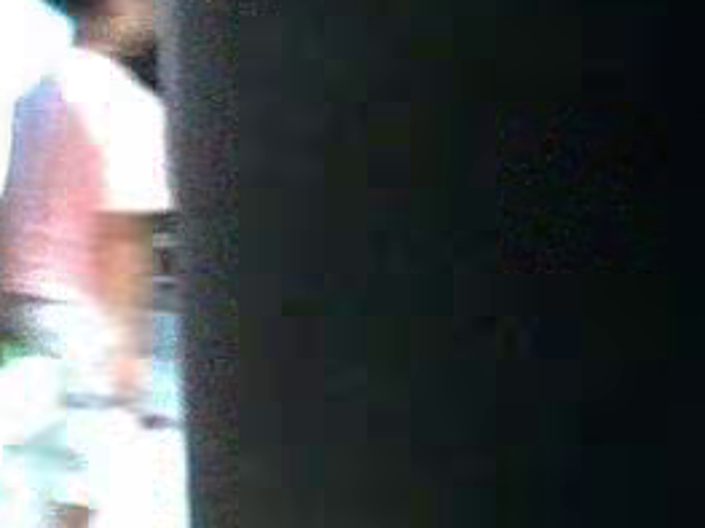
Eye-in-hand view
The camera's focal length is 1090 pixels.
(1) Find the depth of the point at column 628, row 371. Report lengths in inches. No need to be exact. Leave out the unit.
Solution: 2
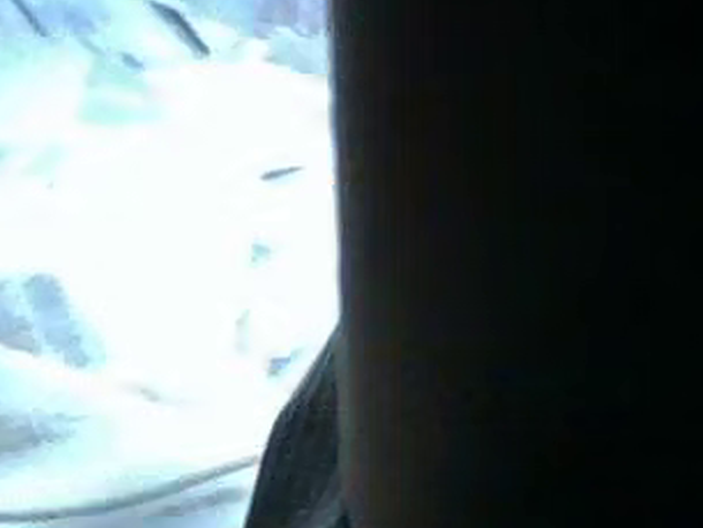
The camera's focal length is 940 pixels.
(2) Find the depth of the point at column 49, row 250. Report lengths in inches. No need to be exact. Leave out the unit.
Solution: 50
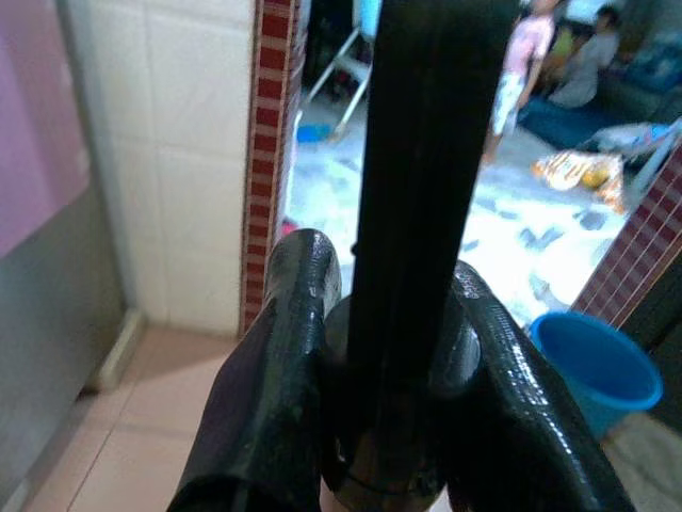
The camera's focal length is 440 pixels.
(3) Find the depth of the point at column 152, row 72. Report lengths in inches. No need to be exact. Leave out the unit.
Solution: 29
